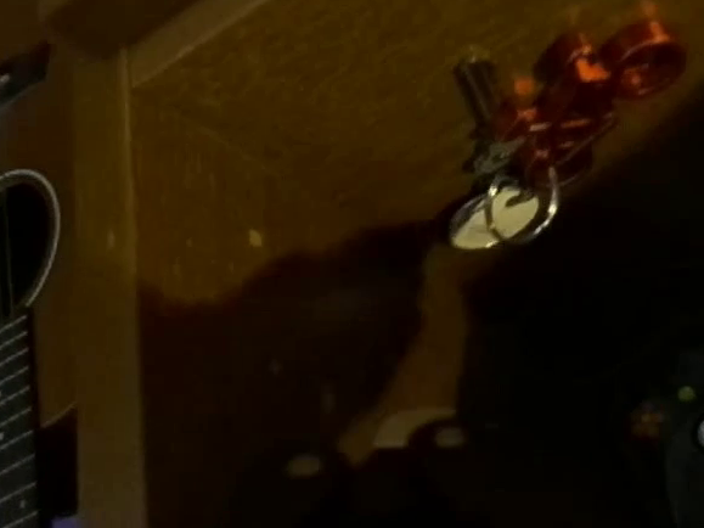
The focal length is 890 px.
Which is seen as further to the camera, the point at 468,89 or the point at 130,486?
the point at 468,89

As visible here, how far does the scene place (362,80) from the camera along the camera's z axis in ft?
0.700

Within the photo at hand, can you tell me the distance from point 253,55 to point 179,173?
1.20 inches

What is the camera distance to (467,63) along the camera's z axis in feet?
0.694

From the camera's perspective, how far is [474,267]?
0.965 feet

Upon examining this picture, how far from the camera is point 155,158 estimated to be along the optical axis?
0.201 metres

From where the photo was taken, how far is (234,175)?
22.3 centimetres

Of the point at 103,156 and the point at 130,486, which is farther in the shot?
the point at 103,156

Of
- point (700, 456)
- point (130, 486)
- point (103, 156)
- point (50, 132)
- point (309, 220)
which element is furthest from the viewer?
point (50, 132)

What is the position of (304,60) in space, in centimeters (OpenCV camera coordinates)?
(-1.0, -4.6, 20.5)

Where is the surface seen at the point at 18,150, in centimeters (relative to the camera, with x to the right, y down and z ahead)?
(-23.4, -8.2, 70.0)

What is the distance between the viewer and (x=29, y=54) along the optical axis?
0.731 m

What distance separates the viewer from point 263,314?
0.210 m

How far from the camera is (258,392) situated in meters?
0.197

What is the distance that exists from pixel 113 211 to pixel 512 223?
0.118m

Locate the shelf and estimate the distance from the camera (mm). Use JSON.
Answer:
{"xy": [320, 85], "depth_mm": 213}

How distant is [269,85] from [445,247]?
0.093 metres
